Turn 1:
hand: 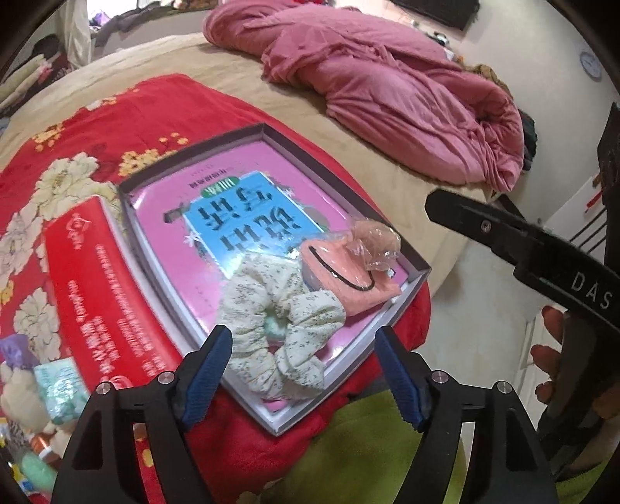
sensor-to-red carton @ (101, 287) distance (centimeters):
11
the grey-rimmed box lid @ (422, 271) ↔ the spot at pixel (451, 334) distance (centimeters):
80
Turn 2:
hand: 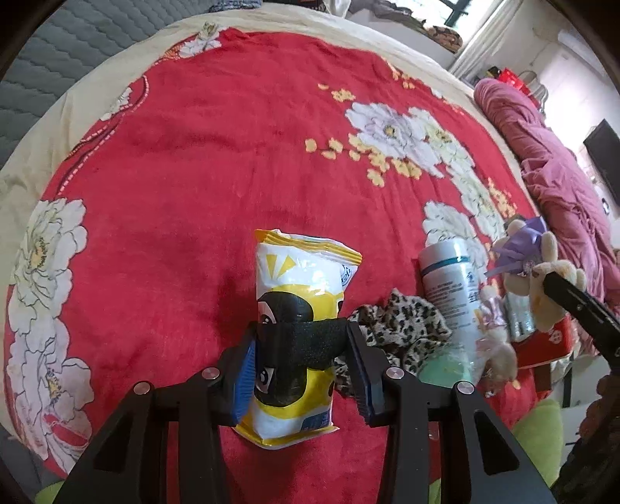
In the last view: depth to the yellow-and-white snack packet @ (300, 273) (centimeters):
11
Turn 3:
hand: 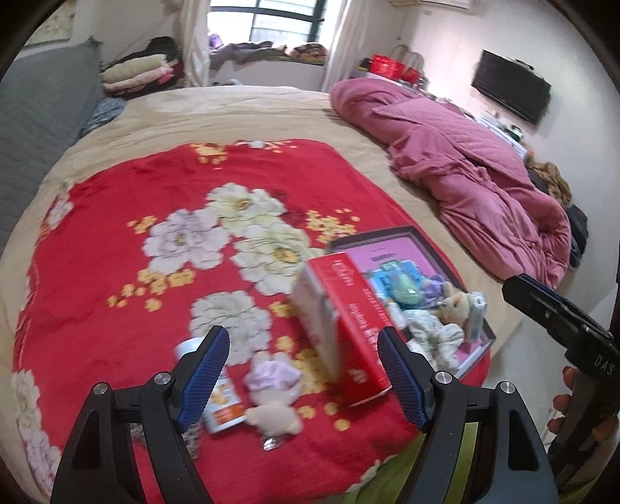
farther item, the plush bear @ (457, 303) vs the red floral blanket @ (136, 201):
red floral blanket
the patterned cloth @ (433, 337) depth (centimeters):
31
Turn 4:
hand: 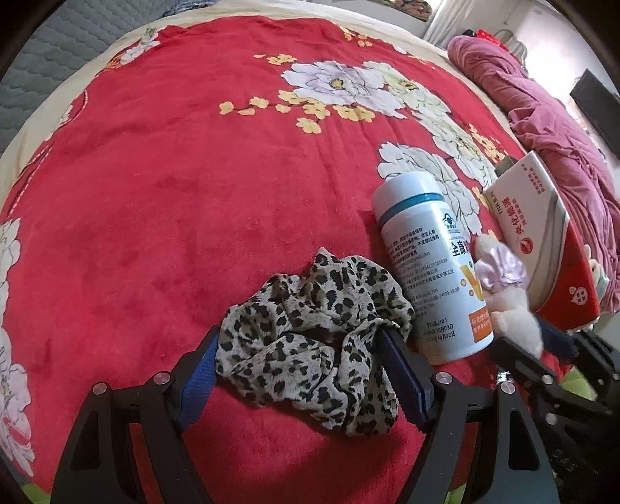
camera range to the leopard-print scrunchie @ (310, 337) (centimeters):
10
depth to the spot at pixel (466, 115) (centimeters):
32
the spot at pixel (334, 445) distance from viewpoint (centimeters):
9
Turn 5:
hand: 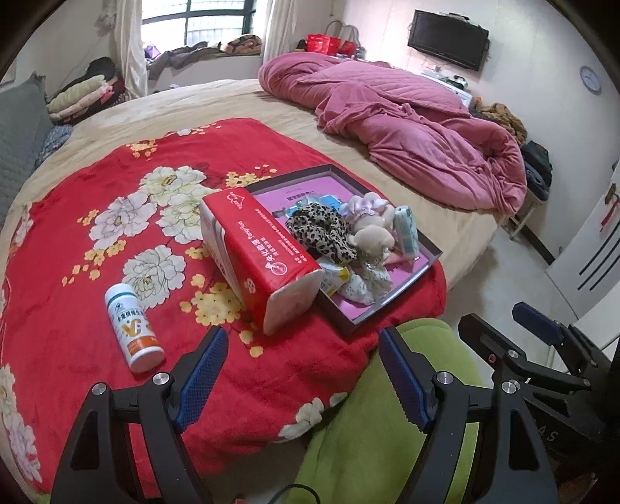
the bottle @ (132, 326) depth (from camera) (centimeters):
21
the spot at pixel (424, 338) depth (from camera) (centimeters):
26
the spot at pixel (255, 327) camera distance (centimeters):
28
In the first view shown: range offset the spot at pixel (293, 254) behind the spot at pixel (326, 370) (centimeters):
4
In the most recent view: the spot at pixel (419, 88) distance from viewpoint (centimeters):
67
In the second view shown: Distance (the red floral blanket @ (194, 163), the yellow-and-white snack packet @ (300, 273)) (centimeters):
15
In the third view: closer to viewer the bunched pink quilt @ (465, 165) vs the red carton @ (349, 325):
red carton
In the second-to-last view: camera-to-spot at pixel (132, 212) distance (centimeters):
12
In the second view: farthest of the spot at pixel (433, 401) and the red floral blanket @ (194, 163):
red floral blanket @ (194, 163)
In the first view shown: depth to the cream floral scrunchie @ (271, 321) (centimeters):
18
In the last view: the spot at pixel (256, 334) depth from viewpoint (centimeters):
28
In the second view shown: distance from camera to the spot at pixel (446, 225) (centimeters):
24
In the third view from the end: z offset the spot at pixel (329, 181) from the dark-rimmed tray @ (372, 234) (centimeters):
13
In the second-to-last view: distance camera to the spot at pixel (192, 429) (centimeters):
8
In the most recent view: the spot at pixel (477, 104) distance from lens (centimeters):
130
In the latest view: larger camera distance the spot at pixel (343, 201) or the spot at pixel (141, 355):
spot at pixel (343, 201)
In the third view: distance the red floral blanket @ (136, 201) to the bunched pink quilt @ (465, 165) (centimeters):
87
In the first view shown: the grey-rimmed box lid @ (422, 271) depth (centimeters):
25
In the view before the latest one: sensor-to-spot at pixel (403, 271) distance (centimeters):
12
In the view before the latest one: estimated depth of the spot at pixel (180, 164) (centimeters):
14
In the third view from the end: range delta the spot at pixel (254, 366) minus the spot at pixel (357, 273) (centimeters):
-4
